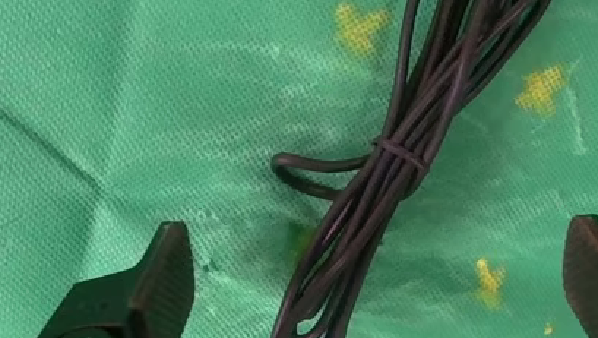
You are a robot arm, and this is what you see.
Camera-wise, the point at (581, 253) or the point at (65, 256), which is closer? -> The point at (581, 253)
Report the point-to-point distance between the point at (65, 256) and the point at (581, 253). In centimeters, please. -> About 13.1cm
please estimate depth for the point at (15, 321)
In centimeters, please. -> About 17.5cm
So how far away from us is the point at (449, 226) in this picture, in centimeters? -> About 18.4cm
